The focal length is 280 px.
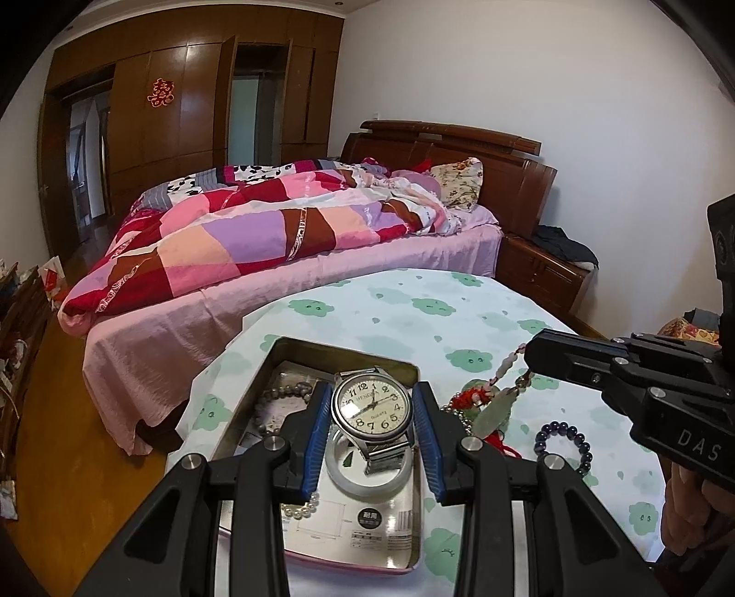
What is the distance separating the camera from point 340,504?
7.25 inches

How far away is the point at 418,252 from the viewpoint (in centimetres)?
108.6

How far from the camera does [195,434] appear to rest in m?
0.214

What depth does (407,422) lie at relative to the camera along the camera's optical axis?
10.9 cm

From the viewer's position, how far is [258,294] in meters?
0.739

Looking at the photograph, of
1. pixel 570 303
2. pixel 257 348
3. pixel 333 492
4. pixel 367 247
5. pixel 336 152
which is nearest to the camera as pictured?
pixel 333 492

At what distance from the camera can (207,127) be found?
2066 millimetres

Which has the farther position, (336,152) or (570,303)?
(336,152)

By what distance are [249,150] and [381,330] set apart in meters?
3.923

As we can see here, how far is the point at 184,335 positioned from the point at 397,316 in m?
0.572

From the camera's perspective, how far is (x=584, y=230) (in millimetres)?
1285

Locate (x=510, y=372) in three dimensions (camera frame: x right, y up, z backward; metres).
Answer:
(0.183, -0.073, -0.334)

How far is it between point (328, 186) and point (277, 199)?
307 mm

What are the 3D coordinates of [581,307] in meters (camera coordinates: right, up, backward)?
(1.344, 0.056, -1.439)

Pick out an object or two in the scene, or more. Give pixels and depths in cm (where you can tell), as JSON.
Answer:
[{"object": "bed", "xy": [276, 257], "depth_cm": 80.0}, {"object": "dark blue bead bracelet", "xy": [565, 443]}, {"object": "pearl strand", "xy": [305, 510]}, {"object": "open metal tin", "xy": [404, 368], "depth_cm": 27.8}, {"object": "jade pendant", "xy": [494, 409]}, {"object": "grey bead bracelet", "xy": [276, 400]}]

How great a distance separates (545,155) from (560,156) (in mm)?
103

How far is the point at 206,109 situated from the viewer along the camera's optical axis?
6.354 feet

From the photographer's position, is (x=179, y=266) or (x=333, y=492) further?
(x=179, y=266)
